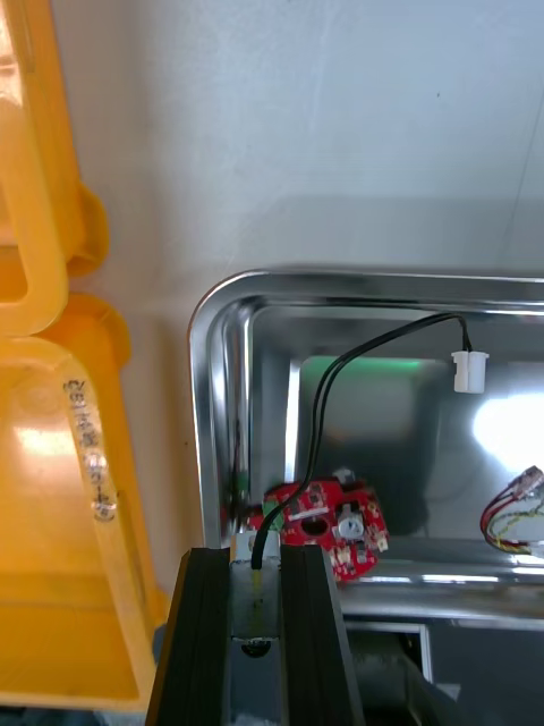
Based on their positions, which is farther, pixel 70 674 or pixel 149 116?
pixel 70 674

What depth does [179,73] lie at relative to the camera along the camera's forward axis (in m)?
0.192

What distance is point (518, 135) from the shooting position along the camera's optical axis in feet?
0.644

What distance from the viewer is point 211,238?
0.741 ft

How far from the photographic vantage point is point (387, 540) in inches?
11.58

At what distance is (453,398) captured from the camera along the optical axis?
261 millimetres

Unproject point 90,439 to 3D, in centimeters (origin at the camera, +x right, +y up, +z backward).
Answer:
(-7.8, -4.0, -20.2)

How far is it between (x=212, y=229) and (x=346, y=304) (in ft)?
0.259

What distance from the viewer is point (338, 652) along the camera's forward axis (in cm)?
7.5

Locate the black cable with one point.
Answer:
(319, 396)

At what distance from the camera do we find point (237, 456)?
0.923 ft

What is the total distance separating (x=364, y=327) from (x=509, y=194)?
93mm

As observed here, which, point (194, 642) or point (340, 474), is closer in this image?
point (194, 642)

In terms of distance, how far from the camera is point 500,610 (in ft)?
1.040

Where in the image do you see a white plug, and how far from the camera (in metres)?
(467, 370), 0.244 metres

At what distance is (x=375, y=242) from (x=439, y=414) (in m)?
0.114

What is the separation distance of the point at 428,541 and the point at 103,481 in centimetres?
23.4

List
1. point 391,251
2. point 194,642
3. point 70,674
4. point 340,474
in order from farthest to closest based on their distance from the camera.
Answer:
point 70,674
point 340,474
point 391,251
point 194,642

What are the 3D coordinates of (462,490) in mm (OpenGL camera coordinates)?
(134, -92, -294)
